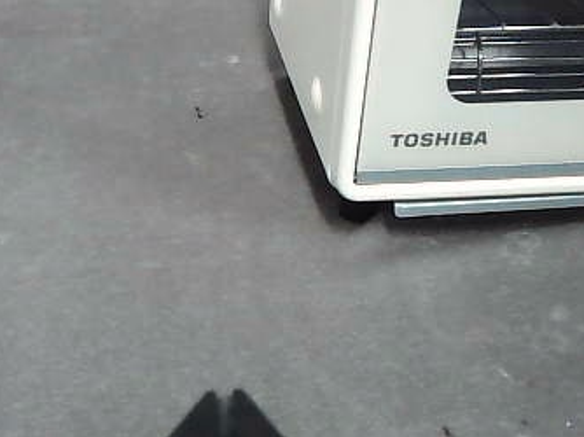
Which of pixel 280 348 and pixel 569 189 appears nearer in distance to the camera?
pixel 280 348

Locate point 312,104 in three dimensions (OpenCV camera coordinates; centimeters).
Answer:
(0.9, -5.5, 38.2)

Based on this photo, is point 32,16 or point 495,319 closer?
point 495,319

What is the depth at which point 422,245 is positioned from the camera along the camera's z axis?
0.37 m

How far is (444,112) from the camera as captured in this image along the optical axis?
336 millimetres

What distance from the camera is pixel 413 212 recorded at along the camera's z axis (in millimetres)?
360

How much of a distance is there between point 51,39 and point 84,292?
30.0 cm

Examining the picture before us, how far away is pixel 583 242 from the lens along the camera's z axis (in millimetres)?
380

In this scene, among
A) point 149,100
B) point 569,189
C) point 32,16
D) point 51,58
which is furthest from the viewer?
point 32,16

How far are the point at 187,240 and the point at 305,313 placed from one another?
7.2 cm

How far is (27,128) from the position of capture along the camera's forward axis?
1.477ft

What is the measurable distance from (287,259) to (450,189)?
0.253 feet

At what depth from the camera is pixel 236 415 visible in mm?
109

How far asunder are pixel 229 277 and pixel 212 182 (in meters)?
0.08

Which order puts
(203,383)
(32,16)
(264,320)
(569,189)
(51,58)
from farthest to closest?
(32,16) → (51,58) → (569,189) → (264,320) → (203,383)

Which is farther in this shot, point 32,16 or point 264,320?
point 32,16

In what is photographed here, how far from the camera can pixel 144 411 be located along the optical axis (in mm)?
276

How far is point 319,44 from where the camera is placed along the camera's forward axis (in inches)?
14.37

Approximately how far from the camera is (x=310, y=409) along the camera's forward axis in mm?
282

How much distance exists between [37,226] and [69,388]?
0.363 feet

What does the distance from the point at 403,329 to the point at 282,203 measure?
4.04 inches

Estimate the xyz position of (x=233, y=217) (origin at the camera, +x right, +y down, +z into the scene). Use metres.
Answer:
(-0.028, 0.000, 0.383)

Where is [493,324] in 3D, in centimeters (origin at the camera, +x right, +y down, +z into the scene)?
(8.1, 4.3, 32.8)
